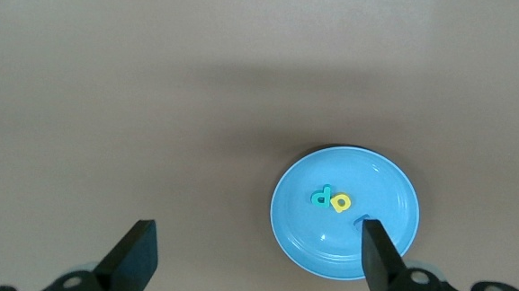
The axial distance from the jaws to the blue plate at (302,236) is 31.7 cm.
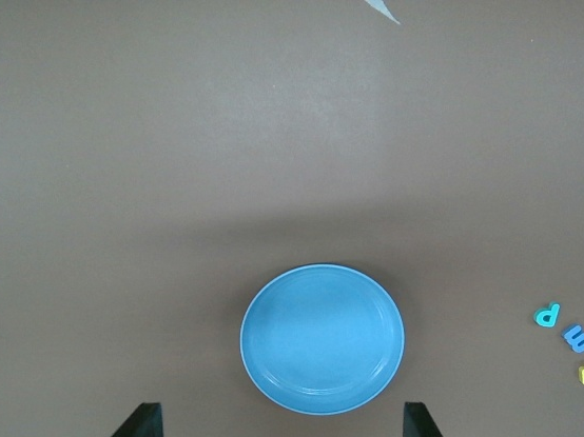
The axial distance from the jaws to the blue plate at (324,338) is 34.2 cm.
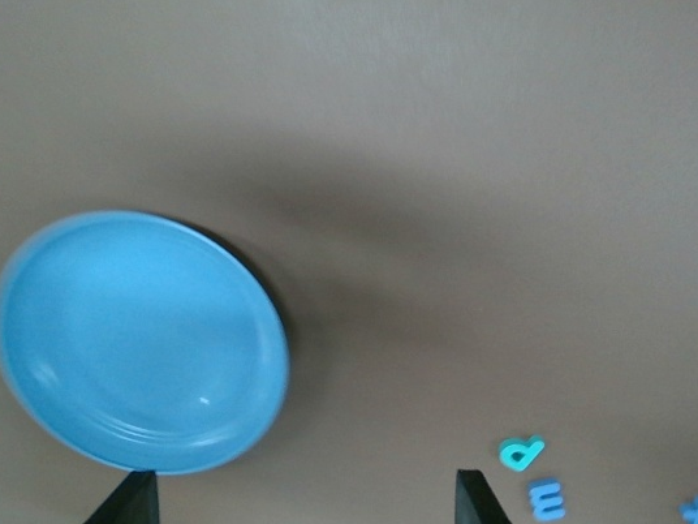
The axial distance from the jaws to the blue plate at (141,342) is 20.1 cm.
